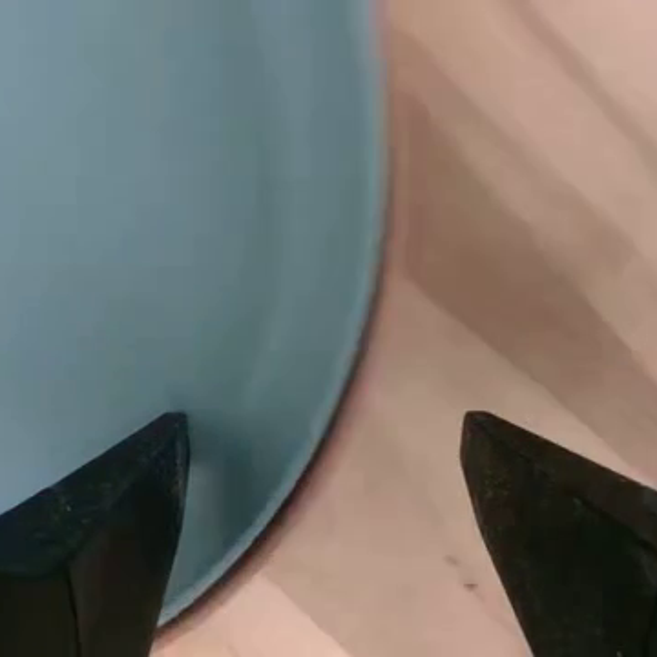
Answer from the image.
Along the gripper's pointing direction, the grey plate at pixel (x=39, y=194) lies ahead of the fingertips by 2.2 cm.
To reach the grey plate, the hand has to go left.
For the jaws to point directly at the grey plate, the camera frame direction is up.
